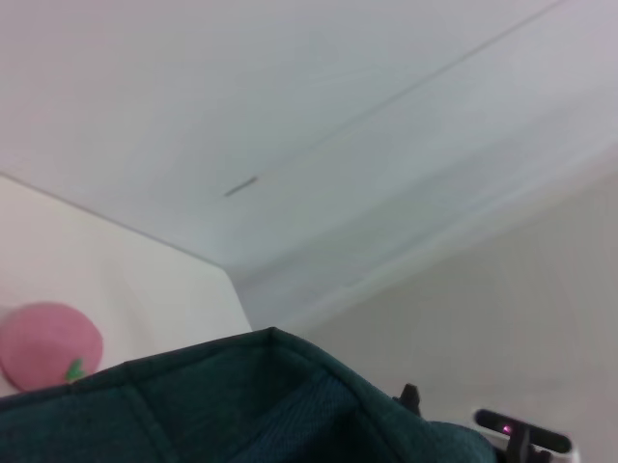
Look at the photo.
What's the distance to the peach at 43,341 from the camera position?
a: 40.6 centimetres
b: 84.0 centimetres
Answer:
a
What's the depth of the surface at 552,278 in this frame?
a: 65.8 centimetres
b: 140.2 centimetres
c: 30.9 centimetres
Answer:
b
How far away from the viewer does the surface at 285,46 sit?
a: 46.4 centimetres
b: 5.7 centimetres
c: 23.1 centimetres
d: 11.5 centimetres
Answer:
a
Hey, which is nearer the camera, the surface at 545,353 or the surface at 606,113?
a: the surface at 606,113
b: the surface at 545,353
Answer:
a
The surface at 498,228 vs the surface at 276,157: how much deeper into the scene is the first?
a: 75.5 centimetres
b: 36.5 centimetres
c: 17.7 centimetres
Answer:
a
